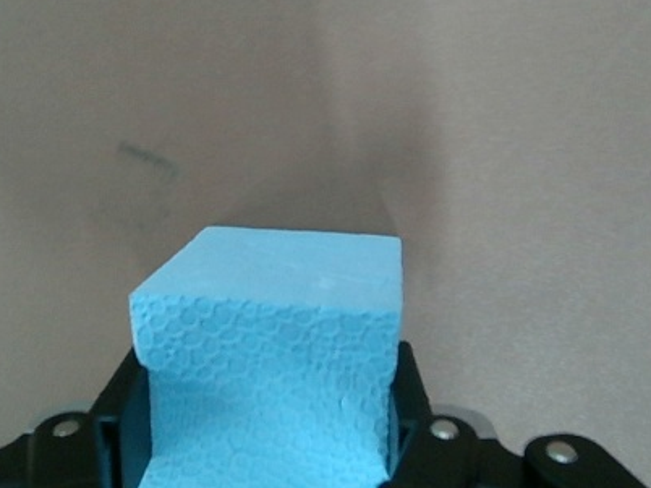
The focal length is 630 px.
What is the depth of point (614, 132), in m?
0.177
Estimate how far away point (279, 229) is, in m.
0.191
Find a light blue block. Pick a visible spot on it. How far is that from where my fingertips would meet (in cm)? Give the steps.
Where the fingertips would meet: pixel (271, 395), depth ≈ 16.4 cm
Light blue block: pixel (268, 328), depth ≈ 13.0 cm
Forward = object depth − fingertip depth = 13.0 − 16.4 = -3.4 cm
Right of the fingertips ≈ 0.1 cm
Down from the fingertips ≈ -2.7 cm
Total distance = √(forward² + right² + down²) = √((-3.4)² + 0.1² + (-2.7)²) = 4.3 cm
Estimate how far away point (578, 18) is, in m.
0.175
